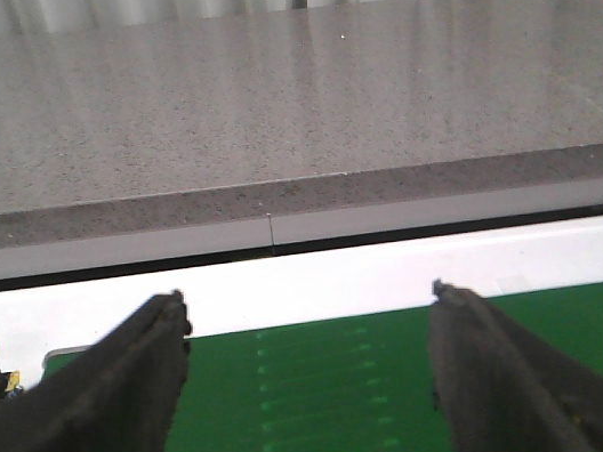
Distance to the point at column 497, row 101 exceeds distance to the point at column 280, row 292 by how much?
0.100 meters

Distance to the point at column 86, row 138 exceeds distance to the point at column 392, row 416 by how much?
0.298 meters

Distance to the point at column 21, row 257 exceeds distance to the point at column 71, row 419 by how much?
0.507 meters

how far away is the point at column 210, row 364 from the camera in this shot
0.404 meters

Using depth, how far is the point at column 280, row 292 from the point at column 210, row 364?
0.164 meters

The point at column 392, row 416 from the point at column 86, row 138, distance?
0.483 meters

